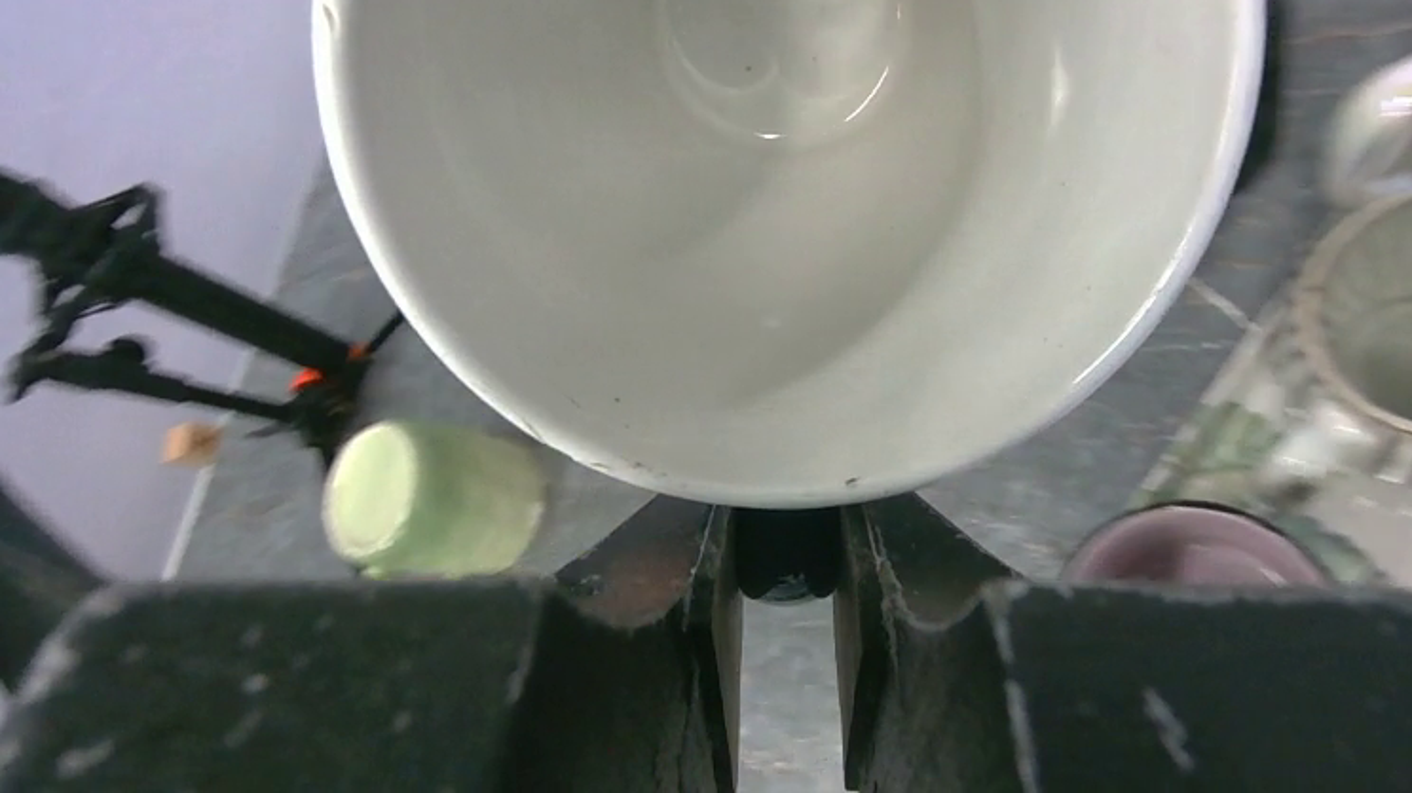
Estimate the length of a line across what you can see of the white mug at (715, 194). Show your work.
Physical size ≈ 8.7 cm
Edge pixels: (342, 194), (1226, 194)
Size in pixels = 1226 - 342 = 884 px
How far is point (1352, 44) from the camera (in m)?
0.37
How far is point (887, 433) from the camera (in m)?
0.09
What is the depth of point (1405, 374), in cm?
31.6
